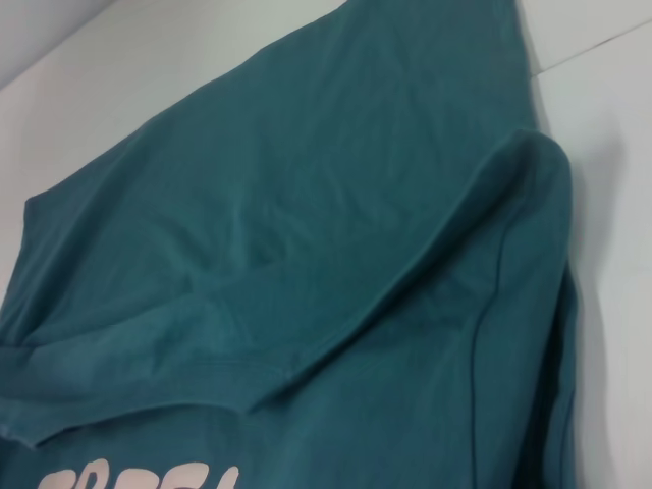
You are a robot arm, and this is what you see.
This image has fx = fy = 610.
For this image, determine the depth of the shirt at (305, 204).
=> Roughly 39.3 cm
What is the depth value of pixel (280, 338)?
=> Roughly 33.4 cm
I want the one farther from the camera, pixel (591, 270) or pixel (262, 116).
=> Pixel (262, 116)
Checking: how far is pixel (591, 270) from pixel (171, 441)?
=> Roughly 23.6 cm
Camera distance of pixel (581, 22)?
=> Roughly 34.1 cm
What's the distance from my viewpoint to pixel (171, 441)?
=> Roughly 34.5 cm
